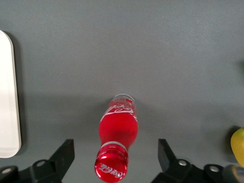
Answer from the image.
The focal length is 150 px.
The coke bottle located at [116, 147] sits 2.6 cm from the gripper's fingertips.
